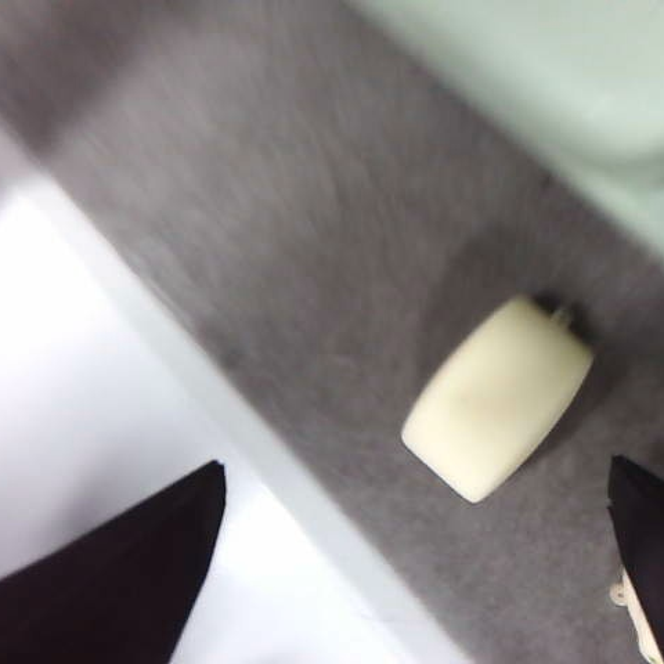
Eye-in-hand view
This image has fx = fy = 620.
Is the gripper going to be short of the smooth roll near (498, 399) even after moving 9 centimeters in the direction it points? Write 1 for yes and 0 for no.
0

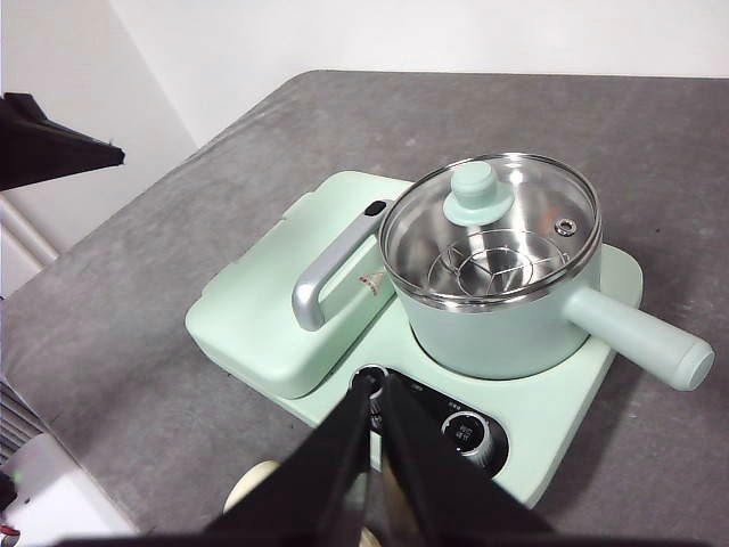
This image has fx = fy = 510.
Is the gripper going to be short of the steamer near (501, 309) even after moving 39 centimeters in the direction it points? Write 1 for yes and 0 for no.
0

